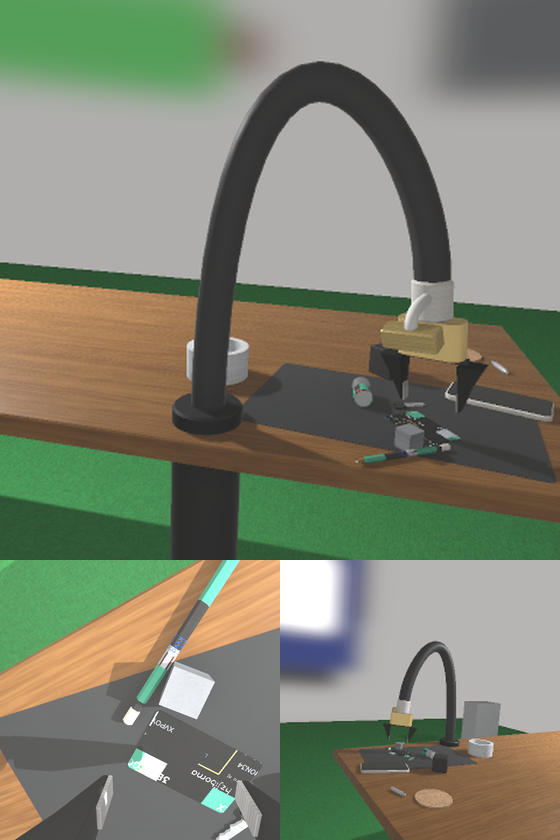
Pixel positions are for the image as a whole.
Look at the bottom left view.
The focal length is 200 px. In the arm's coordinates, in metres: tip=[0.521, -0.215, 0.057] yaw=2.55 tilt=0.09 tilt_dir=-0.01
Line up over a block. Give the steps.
Block: at (186, 690)
Going straight down, the gripper lands at: (174, 747)
Error right in the image ≈ 0.003 m
Error up in the image ≈ 0.050 m
Image right, in the arm's axes = (cos(yaw), sin(yaw)) = (cos(2.55), sin(2.55)) = (-0.830, 0.558)
Image up, in the arm's axes = (-sin(yaw), cos(yaw)) = (-0.558, -0.830)
Move = error right · image right + error up · image up = 0.003 · (-0.830, 0.558) + 0.050 · (-0.558, -0.830) = (-0.030, -0.040) m
Target = tip + move = (0.521, -0.215) + (-0.030, -0.040) = (0.491, -0.255) m
Distance to move = √((-0.030)² + (-0.040)²) = 0.050 m
Lined up already (within 0.02 m)? 0.050 ≥ 0.02, so no
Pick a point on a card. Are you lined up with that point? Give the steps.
Card: at (192, 761)
Going straight down, the gripper lands at: (174, 747)
Error right in the image ≈ 0.014 m
Error up in the image ≈ -0.010 m
Image right, in the arm's axes = (cos(yaw), sin(yaw)) = (cos(2.55), sin(2.55)) = (-0.830, 0.558)
Image up, in the arm's axes = (-sin(yaw), cos(yaw)) = (-0.558, -0.830)
Move = error right · image right + error up · image up = 0.014 · (-0.830, 0.558) + (-0.010) · (-0.558, -0.830) = (-0.006, 0.016) m
Target = tip + move = (0.521, -0.215) + (-0.006, 0.016) = (0.515, -0.199) m
Distance to move = √((-0.006)² + 0.016²) = 0.017 m
Lined up (within 0.02 m)? 0.017 < 0.02, so yes
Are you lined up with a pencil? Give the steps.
Pencil: at (181, 638)
Going straight down, the gripper lands at: (174, 747)
Error right in the image ≈ -0.001 m
Error up in the image ≈ 0.078 m
Image right, in the arm's axes = (cos(yaw), sin(yaw)) = (cos(2.55), sin(2.55)) = (-0.830, 0.558)
Image up, in the arm's axes = (-sin(yaw), cos(yaw)) = (-0.558, -0.830)
Move = error right · image right + error up · image up = -0.001 · (-0.830, 0.558) + 0.078 · (-0.558, -0.830) = (-0.043, -0.065) m
Target = tip + move = (0.521, -0.215) + (-0.043, -0.065) = (0.478, -0.280) m
Distance to move = √((-0.043)² + (-0.065)²) = 0.078 m
Lined up (within 0.02 m)? 0.078 ≥ 0.02, so no
